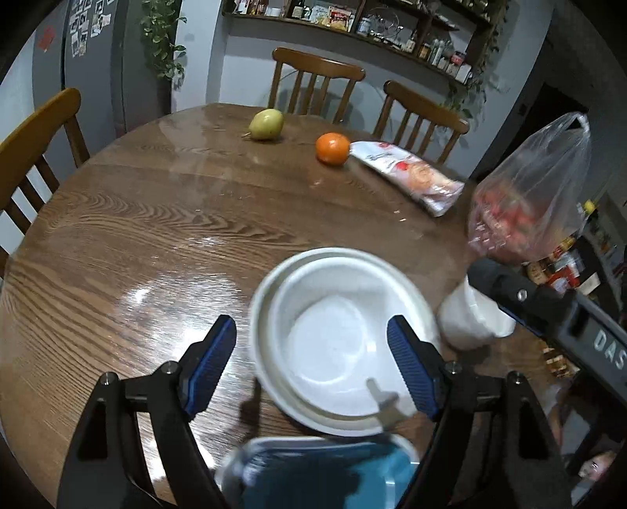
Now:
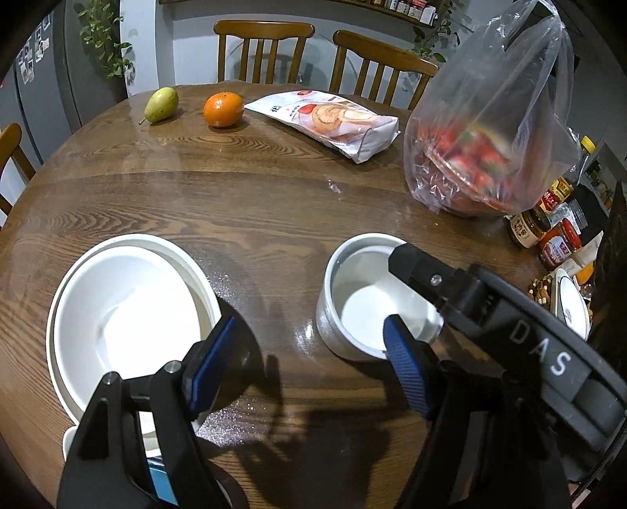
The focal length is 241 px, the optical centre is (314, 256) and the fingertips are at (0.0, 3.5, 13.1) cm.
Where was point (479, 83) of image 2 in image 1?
[527, 171]
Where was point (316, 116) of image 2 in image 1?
[411, 174]
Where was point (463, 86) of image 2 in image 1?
[518, 173]
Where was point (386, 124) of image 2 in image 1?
[458, 189]
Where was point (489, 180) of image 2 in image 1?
[522, 238]
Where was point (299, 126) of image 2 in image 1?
[394, 178]
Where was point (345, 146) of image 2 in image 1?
[432, 203]
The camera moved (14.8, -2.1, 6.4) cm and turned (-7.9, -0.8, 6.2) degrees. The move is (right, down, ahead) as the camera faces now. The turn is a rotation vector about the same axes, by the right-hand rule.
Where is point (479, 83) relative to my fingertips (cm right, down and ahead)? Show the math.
In image 1: (527, 171)
Lens distortion: too large to triangulate
Estimated depth ≈ 14.6 cm
Right of the camera ≈ 16.1 cm
Down from the camera ≈ -17.0 cm
Offset = (right, down, depth) − fingertips = (16.1, -17.0, 14.6) − (0.0, 3.5, 13.1) = (16.1, -20.5, 1.5) cm
Between the fingers? no
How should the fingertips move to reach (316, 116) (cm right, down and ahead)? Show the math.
In image 1: (411, 174)
Lens distortion: too large to triangulate
Estimated depth ≈ 27.9 cm
Right of the camera ≈ 0.1 cm
Down from the camera ≈ -18.5 cm
Offset = (right, down, depth) − fingertips = (0.1, -18.5, 27.9) − (0.0, 3.5, 13.1) = (0.1, -22.0, 14.8) cm
Between the fingers? no
